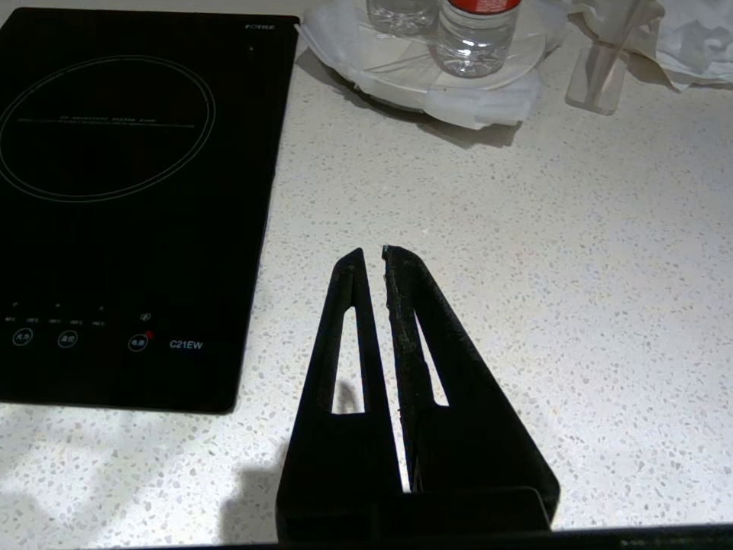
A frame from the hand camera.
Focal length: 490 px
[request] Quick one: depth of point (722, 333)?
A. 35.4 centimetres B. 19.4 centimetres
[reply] A
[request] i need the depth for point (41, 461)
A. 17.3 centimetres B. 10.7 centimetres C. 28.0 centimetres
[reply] C
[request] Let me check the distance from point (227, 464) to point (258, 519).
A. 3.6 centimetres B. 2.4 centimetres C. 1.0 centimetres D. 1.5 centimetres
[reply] A
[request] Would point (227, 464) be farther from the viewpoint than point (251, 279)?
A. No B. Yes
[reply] A
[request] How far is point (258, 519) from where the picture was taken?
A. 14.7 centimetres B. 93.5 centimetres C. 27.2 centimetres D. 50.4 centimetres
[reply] C
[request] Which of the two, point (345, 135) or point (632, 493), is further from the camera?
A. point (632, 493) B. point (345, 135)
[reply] B
